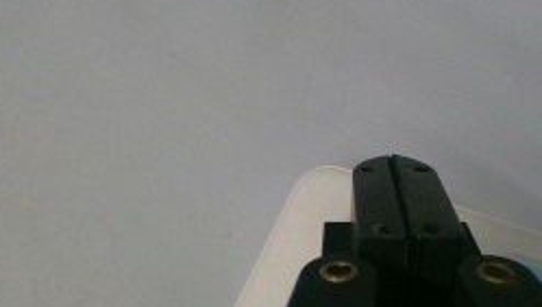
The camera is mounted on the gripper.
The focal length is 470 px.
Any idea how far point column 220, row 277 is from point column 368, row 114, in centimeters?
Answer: 8 centimeters.
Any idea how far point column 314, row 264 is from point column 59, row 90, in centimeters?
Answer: 22 centimeters.
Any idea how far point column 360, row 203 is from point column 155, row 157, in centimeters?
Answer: 14 centimeters.
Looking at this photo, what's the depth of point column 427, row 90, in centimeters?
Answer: 17 centimeters.
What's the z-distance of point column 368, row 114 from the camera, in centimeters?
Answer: 18 centimeters.
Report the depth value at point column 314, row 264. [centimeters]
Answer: 7 centimeters.
